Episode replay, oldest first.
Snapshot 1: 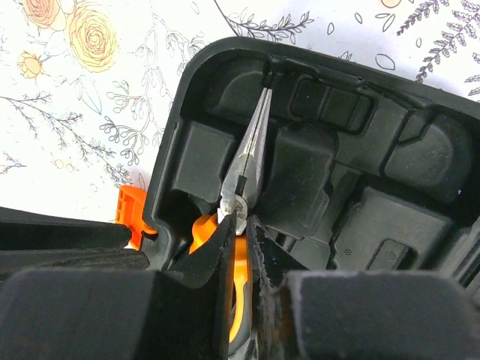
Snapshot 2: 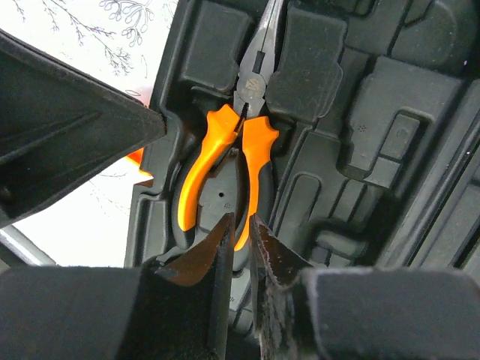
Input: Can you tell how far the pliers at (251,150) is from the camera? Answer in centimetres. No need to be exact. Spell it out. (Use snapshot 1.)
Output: thirteen centimetres
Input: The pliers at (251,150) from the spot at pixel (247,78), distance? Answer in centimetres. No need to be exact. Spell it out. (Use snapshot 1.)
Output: four centimetres
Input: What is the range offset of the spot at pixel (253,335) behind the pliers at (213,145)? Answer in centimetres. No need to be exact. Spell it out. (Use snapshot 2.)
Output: four centimetres
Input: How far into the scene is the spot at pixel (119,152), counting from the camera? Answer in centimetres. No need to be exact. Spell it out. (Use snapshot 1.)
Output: nineteen centimetres
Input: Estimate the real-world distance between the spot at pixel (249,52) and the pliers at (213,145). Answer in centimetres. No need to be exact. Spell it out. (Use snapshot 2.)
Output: five centimetres
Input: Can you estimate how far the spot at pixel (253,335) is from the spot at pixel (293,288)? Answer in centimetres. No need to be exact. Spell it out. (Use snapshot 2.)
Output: nineteen centimetres
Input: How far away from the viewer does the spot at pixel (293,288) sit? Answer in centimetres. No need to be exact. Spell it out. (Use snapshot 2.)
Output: four centimetres
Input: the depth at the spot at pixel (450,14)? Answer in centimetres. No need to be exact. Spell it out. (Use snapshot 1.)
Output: twelve centimetres
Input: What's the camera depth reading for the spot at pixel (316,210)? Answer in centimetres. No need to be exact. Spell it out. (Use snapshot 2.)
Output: seventeen centimetres
